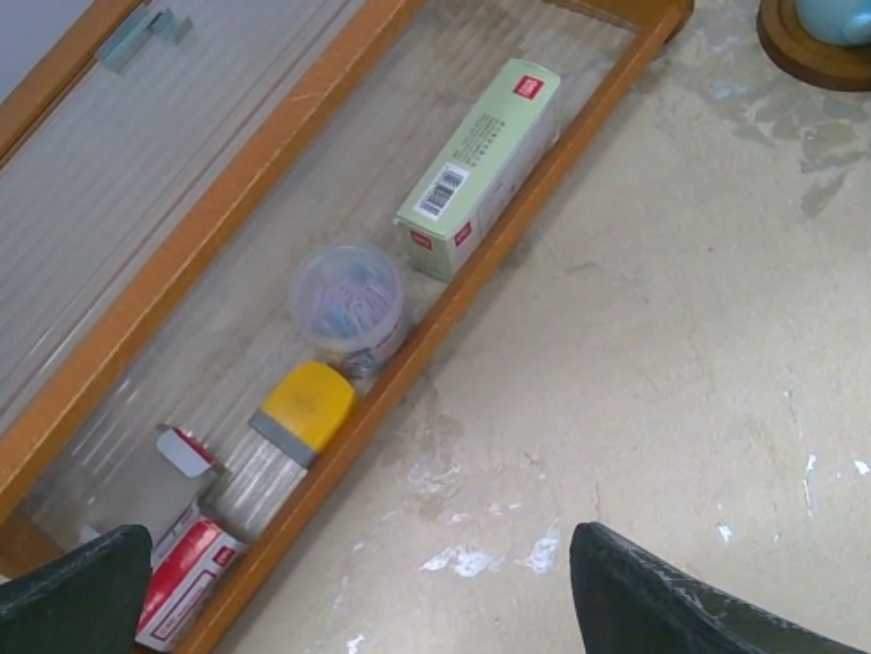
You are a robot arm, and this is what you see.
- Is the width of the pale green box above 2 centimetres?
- yes
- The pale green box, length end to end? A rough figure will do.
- 12 centimetres
